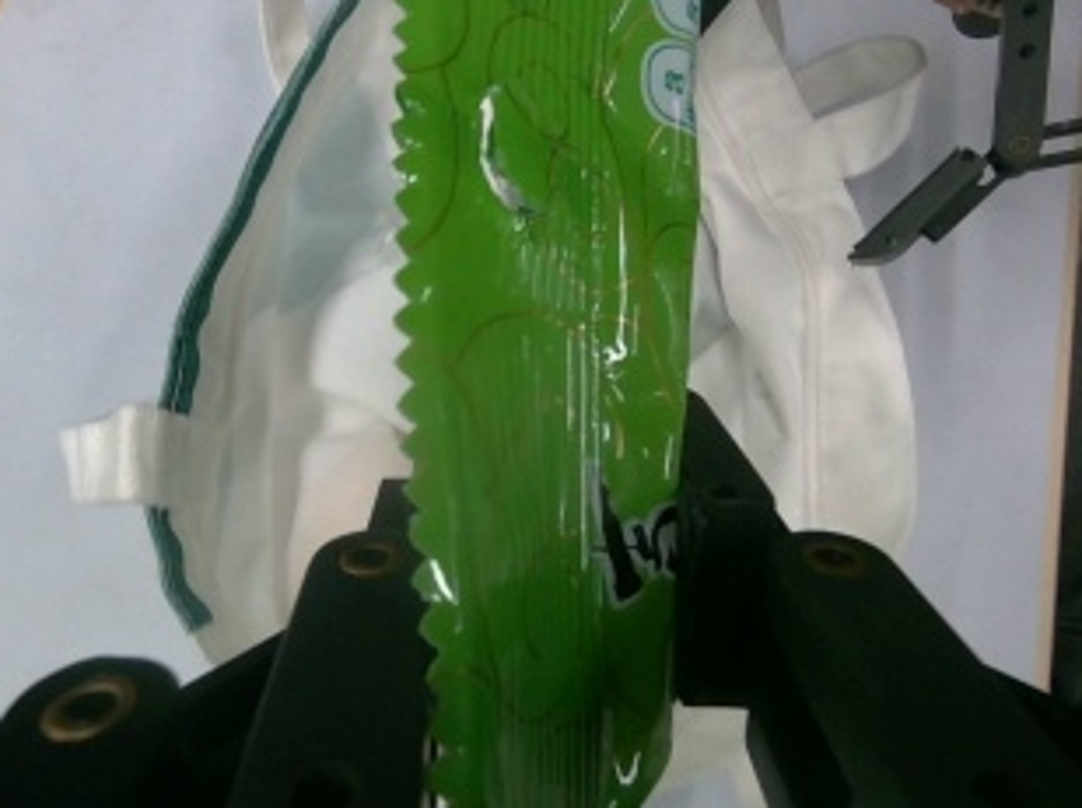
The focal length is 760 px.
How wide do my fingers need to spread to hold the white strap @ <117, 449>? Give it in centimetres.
approx. 2.2 cm
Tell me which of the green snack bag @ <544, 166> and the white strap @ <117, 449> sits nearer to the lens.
the green snack bag
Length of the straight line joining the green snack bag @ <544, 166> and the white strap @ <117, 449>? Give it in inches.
approx. 6.1 in
